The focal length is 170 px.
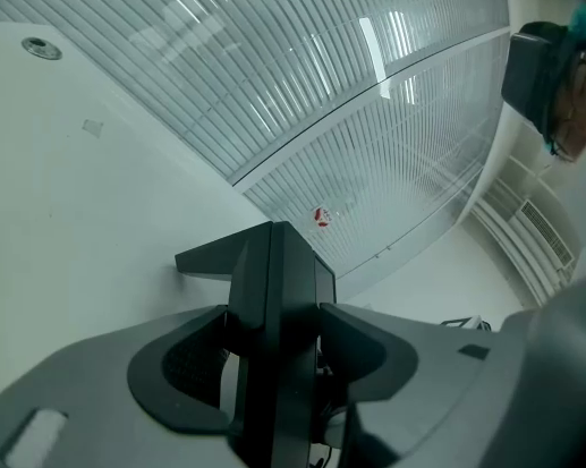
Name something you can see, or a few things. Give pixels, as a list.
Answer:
- telephone [275, 308]

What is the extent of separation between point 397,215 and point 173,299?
3.561ft

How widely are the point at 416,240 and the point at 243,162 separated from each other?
170.8cm

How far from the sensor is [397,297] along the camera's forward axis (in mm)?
1960

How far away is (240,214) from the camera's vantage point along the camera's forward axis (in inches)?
13.85

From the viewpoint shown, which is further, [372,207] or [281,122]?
[372,207]

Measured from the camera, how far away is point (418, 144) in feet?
1.916

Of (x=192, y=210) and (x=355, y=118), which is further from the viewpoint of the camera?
(x=355, y=118)

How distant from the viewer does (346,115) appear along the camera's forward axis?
0.356 metres

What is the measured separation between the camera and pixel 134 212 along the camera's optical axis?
0.120 metres

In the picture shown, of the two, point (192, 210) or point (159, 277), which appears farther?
point (192, 210)

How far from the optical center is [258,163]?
377 mm

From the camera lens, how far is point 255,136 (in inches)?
14.19

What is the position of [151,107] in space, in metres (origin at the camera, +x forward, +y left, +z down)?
(0.213, 0.269, -0.248)

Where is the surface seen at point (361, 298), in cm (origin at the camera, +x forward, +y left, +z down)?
(205.0, -85.7, 80.7)

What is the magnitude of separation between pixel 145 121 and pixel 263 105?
0.242m

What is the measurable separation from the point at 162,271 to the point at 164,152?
194mm

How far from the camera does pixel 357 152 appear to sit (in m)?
0.511
